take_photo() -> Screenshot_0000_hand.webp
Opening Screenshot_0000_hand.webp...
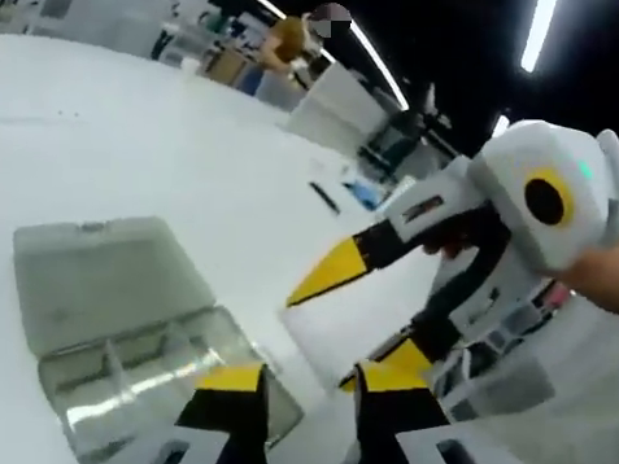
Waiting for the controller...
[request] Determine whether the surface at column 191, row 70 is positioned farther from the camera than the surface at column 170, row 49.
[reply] No
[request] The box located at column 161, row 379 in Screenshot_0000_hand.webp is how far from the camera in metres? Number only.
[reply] 0.17
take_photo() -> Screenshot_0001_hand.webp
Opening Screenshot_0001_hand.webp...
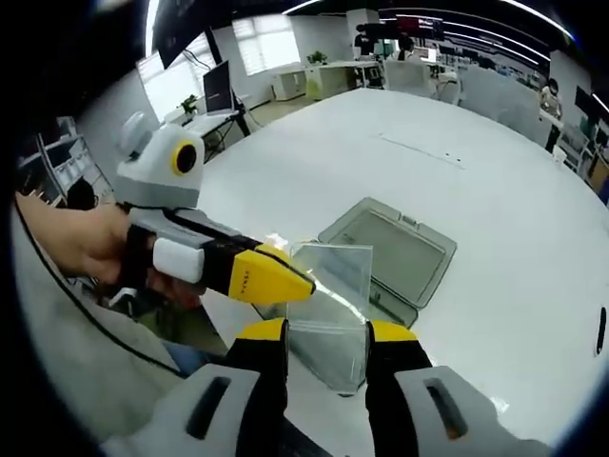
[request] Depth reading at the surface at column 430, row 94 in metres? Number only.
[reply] 1.53
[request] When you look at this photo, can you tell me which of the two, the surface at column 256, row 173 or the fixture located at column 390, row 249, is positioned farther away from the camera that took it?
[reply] surface at column 256, row 173
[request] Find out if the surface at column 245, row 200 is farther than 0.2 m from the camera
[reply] Yes
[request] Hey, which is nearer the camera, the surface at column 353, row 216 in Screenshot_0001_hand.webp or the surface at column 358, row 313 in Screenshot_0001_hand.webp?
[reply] surface at column 358, row 313 in Screenshot_0001_hand.webp
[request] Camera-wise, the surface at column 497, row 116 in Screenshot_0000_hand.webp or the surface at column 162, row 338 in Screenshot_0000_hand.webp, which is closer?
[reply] surface at column 162, row 338 in Screenshot_0000_hand.webp
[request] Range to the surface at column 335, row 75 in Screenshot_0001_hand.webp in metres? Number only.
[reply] 3.06
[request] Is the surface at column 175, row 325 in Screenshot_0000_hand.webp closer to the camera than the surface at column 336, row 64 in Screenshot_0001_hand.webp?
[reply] Yes
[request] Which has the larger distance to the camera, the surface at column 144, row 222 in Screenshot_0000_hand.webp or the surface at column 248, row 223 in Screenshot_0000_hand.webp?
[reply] surface at column 248, row 223 in Screenshot_0000_hand.webp
